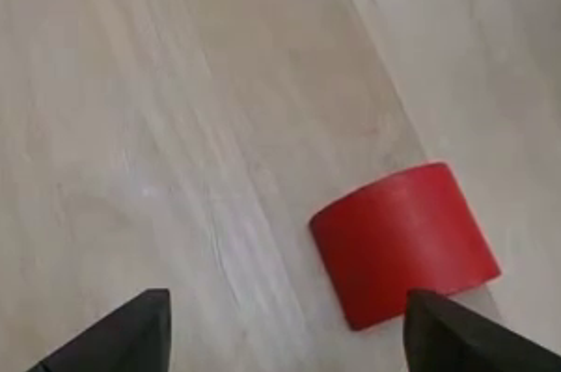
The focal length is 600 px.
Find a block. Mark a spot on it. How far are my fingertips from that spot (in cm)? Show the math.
Where the fingertips would meet: at (288, 309), depth ≈ 10.9 cm
Block: at (403, 244), depth ≈ 13.1 cm
Ahead = object depth - fingertip depth = 13.1 - 10.9 = 2.2 cm
Right of the fingertips ≈ 2.7 cm
Down from the fingertips ≈ -1.0 cm
Straight-line distance = sqrt(ahead^2 + right^2 + down^2) = sqrt(2.2^2 + 2.7^2 + (-1.0)^2) = 3.6 cm
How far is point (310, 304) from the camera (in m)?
0.14
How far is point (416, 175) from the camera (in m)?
0.14
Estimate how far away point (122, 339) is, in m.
0.08
